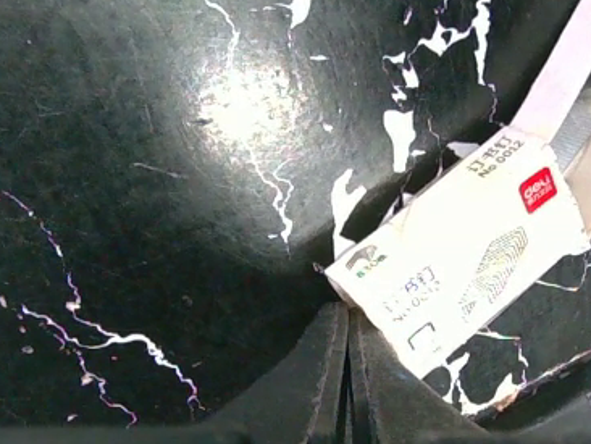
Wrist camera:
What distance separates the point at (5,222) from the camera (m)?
About 0.120m
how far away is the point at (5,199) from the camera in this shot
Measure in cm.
About 11.8cm
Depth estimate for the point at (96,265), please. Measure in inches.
About 5.0in
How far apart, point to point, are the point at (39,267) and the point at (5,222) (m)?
About 0.011m
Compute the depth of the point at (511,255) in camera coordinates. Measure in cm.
About 13.6cm
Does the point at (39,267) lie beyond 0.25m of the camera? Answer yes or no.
No
